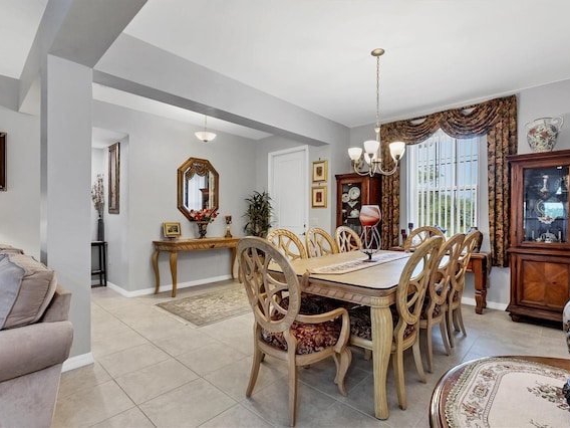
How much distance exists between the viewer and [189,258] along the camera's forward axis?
5.10m

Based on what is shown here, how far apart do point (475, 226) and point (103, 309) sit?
15.9 feet

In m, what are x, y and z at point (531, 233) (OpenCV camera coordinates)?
(2.71, 0.21, 3.41)

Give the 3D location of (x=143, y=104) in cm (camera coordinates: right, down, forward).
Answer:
(-194, -149, 428)

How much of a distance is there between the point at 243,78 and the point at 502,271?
3901mm

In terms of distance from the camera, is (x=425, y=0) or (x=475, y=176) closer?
(x=425, y=0)

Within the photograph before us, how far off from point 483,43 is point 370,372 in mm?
2932

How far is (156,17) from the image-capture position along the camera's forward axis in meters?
2.40

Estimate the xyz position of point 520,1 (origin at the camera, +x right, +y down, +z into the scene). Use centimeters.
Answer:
(168, -151, 221)

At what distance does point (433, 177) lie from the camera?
4.44 metres

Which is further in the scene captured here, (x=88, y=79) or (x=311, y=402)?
(x=88, y=79)

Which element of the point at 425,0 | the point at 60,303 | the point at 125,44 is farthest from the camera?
the point at 125,44

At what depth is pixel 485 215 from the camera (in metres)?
3.99

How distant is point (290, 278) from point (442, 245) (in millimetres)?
1094

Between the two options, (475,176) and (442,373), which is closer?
(442,373)

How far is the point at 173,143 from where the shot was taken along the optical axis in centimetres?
493

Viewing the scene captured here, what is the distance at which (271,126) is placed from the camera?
3952 mm

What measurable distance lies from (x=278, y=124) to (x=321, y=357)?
2.96m

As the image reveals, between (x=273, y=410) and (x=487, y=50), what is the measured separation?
3453mm

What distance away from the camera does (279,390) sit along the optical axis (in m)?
2.13

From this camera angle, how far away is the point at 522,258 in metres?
3.41

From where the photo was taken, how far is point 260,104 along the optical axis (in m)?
3.78

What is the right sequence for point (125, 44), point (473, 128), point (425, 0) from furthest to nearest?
point (473, 128) → point (125, 44) → point (425, 0)
